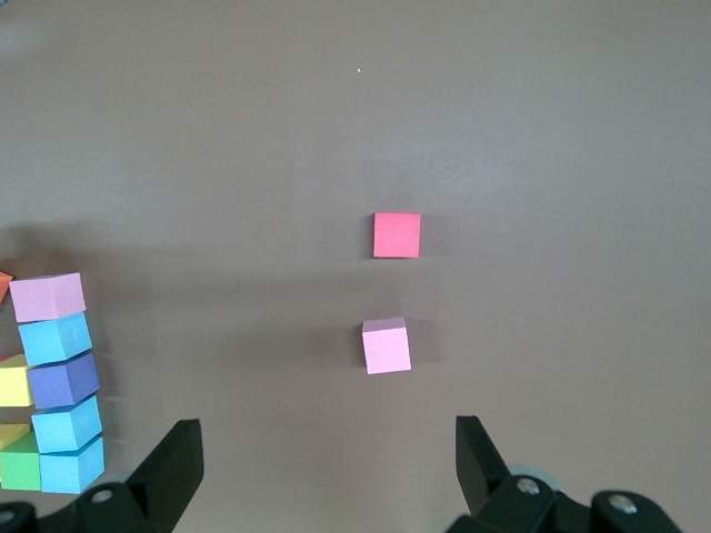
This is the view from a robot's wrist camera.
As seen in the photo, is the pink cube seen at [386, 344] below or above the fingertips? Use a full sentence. In the photo, the pink cube seen at [386, 344] is above the fingertips.
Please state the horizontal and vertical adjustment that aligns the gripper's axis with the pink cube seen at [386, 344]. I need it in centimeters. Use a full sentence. In the gripper's frame, pointing the fingers straight at the pink cube seen at [386, 344] calls for a shift of 5.3 cm right and 9.4 cm down.
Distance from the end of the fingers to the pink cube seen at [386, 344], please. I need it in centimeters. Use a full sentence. The pink cube seen at [386, 344] lies roughly 42.9 cm from the fingertips.
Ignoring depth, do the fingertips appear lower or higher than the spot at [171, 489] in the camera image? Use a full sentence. In the camera image, the fingertips appear higher than the spot at [171, 489].
